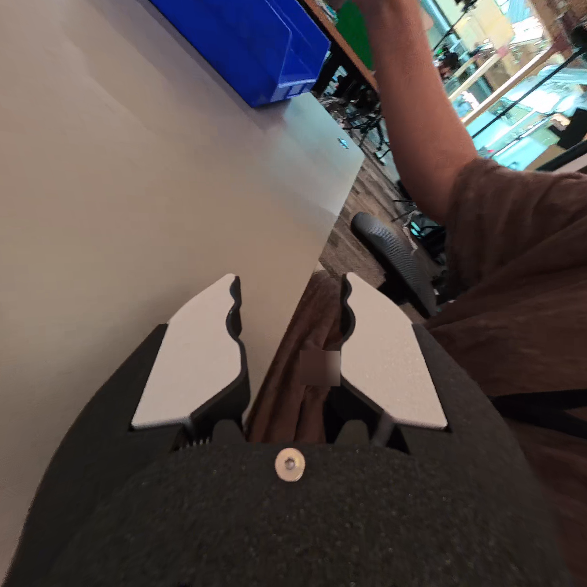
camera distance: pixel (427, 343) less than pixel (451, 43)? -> yes
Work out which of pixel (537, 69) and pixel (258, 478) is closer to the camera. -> pixel (258, 478)
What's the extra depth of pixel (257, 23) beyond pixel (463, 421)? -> 23.9 cm
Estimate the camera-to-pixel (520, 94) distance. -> 453.2 cm
